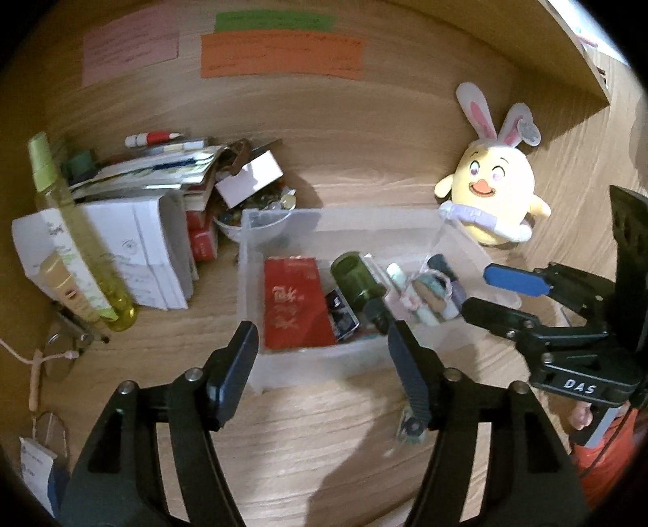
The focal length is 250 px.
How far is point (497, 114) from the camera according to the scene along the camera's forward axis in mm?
335

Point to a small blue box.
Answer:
(342, 314)

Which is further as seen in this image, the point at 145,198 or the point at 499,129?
the point at 499,129

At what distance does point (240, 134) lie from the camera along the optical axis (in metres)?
0.284

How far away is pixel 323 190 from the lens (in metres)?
0.380

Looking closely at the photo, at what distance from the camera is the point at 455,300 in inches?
10.45

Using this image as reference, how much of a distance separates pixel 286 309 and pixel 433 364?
0.498 feet

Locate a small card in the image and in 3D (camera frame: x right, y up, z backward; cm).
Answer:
[409, 429], at (7.3, -14.3, -16.8)

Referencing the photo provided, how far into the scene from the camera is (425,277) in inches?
10.71

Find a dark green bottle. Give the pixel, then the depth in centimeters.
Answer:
(357,279), 23.8 centimeters

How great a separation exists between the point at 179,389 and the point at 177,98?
32.1cm

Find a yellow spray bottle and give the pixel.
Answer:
(73,239)

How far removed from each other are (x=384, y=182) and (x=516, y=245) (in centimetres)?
29.8

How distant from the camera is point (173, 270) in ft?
0.652

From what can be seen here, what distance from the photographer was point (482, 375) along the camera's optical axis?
0.210m

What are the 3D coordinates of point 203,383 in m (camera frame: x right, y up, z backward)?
(-0.040, -0.041, -0.069)

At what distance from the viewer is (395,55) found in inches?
9.81

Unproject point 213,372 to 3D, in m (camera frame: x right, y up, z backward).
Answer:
(-0.039, -0.039, -0.076)

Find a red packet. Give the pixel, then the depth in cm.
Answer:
[293, 302], 22.1 cm

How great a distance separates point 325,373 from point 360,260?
0.118 metres

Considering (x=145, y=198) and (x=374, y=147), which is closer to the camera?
(x=145, y=198)

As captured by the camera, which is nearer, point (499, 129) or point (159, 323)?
point (159, 323)

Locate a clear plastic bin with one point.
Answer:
[250,283]
